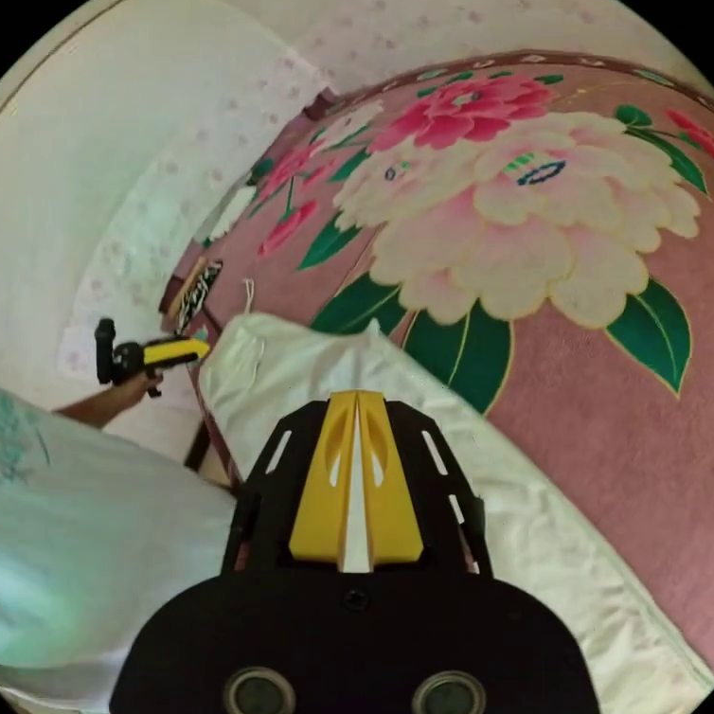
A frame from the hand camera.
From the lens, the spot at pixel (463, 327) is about 342 millimetres away.
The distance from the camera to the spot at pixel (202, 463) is 2332 millimetres.
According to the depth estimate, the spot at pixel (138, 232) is 1406 millimetres from the camera.
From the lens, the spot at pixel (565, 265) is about 292 millimetres away.
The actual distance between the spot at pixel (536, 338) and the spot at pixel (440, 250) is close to 225 millimetres.
